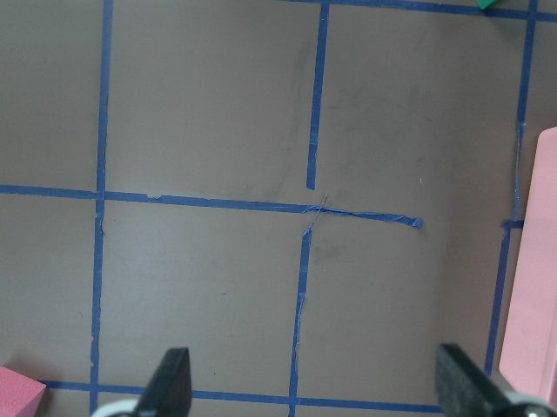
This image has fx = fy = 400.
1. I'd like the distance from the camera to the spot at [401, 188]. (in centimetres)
47.0 cm
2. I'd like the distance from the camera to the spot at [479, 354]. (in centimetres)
48.9 cm
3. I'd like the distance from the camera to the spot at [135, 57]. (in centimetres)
45.3 cm
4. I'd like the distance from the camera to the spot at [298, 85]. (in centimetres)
45.7 cm
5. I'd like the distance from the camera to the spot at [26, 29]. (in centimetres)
45.0 cm
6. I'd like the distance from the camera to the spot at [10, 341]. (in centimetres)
48.5 cm
